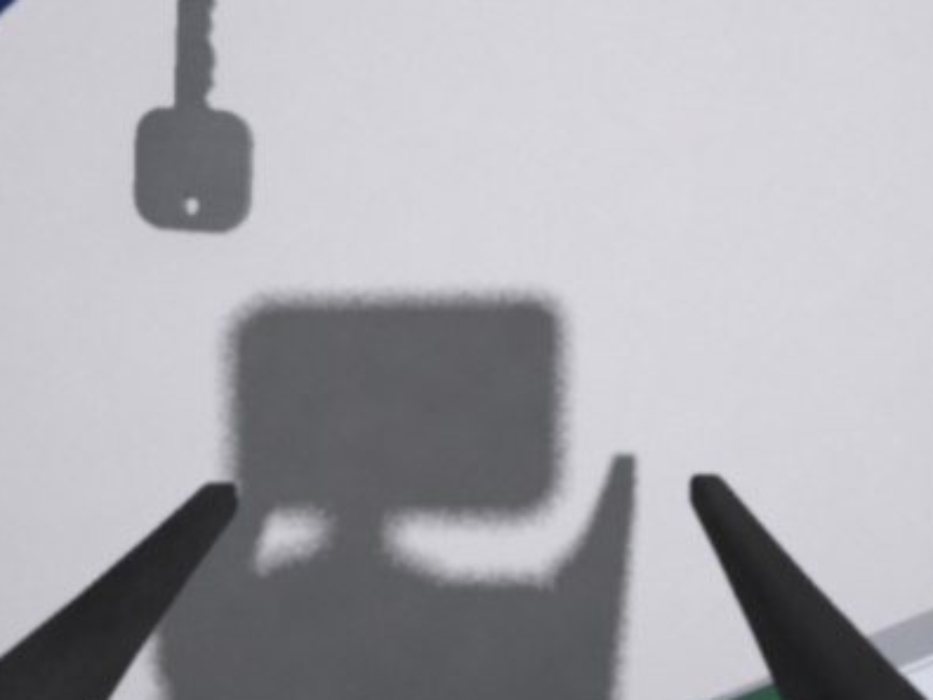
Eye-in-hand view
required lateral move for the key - Left
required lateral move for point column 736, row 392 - Right
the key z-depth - 18.6 centimetres
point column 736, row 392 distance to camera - 17.7 centimetres
